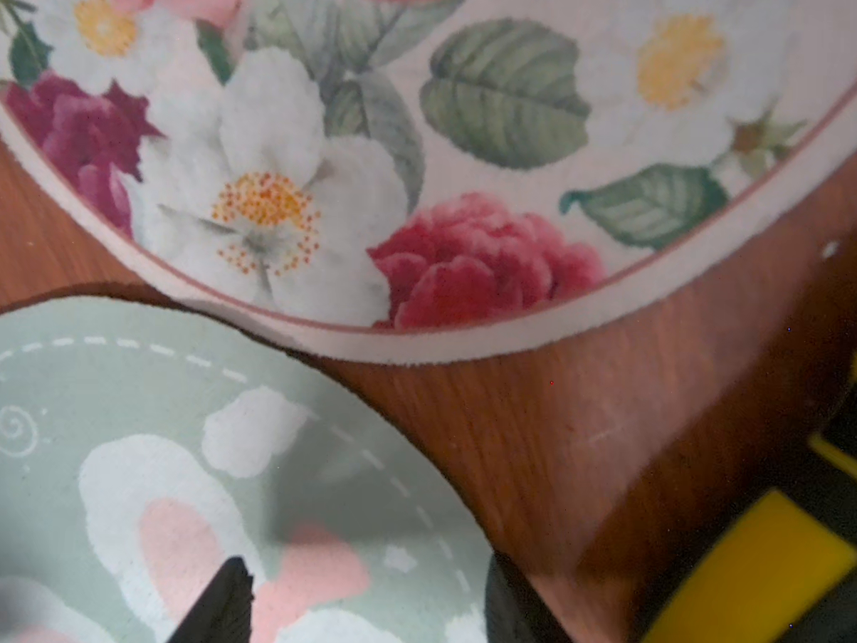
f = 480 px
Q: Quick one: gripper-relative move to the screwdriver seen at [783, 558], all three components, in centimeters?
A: Right 6.0cm, up 2.7cm, back 1.4cm
